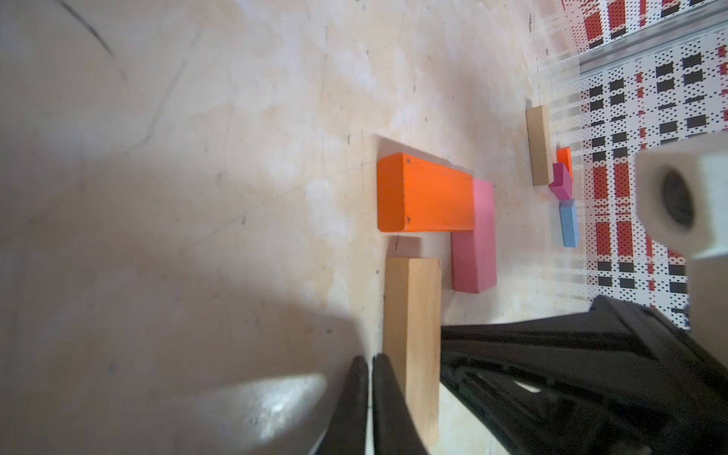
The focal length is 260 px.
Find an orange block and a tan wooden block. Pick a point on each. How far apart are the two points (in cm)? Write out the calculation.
Orange block: at (423, 192), depth ≈ 10.7 cm
Tan wooden block: at (413, 278), depth ≈ 10.3 cm
Offset in the image plane ≈ 3.4 cm
Depth offset = 10.7 - 10.3 = 0.4 cm
Distance = √(offset in the image plane² + depth offset²) = √(3.4² + 0.4²) = 3.4 cm
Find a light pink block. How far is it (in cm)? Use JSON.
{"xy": [474, 243], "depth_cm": 14.1}
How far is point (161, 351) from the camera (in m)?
0.059
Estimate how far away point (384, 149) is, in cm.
11.3
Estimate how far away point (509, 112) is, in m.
0.229
